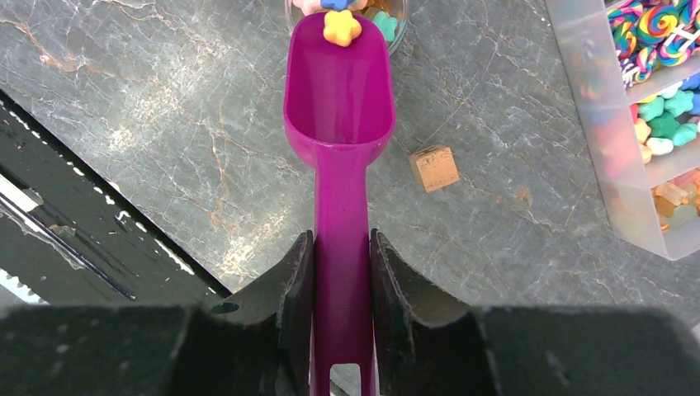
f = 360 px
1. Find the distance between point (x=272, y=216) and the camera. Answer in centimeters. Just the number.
32.2
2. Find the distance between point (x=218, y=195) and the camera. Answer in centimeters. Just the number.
31.4
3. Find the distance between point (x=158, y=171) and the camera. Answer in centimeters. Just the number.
30.4
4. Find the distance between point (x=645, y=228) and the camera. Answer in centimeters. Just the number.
30.4
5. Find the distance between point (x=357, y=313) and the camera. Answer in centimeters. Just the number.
12.8
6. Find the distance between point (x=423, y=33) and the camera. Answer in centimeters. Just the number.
29.5
